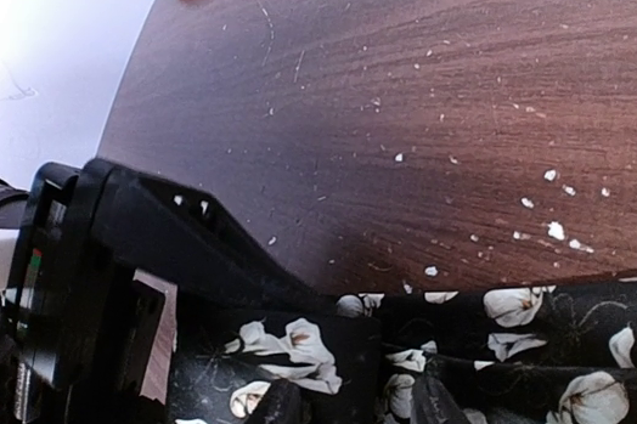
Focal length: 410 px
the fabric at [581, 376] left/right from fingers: Right 5.1 centimeters.
